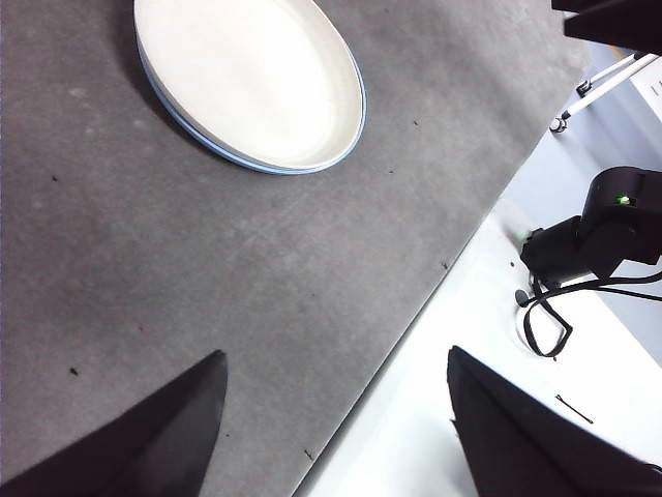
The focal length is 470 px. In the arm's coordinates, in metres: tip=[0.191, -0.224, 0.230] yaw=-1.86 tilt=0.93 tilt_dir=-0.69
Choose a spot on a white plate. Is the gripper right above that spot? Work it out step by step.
White plate: at (249, 78)
Spot straight below the gripper: (184, 438)
Gap right in the image ≈ 0.011 m
Gap up in the image ≈ 0.287 m
Image right, in the arm's axes = (cos(yaw), sin(yaw)) = (cos(-1.86), sin(-1.86)) = (-0.285, -0.958)
Image up, in the arm's axes = (-sin(yaw), cos(yaw)) = (0.958, -0.285)
Move = gap right · image right + gap up · image up = 0.011 · (-0.285, -0.958) + 0.287 · (0.958, -0.285) = (0.272, -0.092) m
Goal = tip + move = (0.191, -0.224) + (0.272, -0.092) = (0.463, -0.316) m
Length of the move = √(0.272² + (-0.092)²) = 0.287 m
Lined up (within 0.02 m)? 0.287 ≥ 0.02, so no
